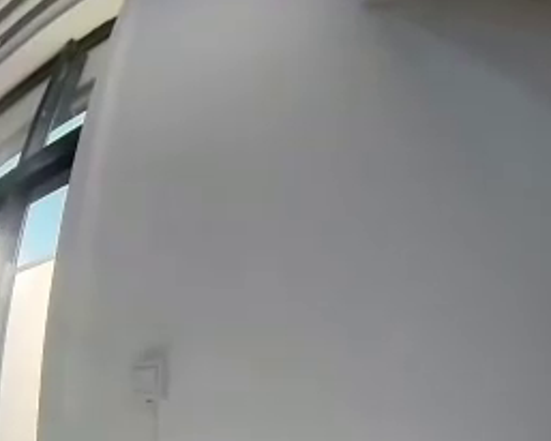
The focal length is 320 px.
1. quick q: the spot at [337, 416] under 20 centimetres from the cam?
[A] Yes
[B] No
B
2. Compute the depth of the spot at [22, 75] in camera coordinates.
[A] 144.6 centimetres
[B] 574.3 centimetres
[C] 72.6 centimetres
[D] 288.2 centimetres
D
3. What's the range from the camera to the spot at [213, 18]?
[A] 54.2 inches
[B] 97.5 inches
A
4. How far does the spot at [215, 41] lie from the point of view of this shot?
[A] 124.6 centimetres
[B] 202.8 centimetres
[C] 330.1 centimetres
A
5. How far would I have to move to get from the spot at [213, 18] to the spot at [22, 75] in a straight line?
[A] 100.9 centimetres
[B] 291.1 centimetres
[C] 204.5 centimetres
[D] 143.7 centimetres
B
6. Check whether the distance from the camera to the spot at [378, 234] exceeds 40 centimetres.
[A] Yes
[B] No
A
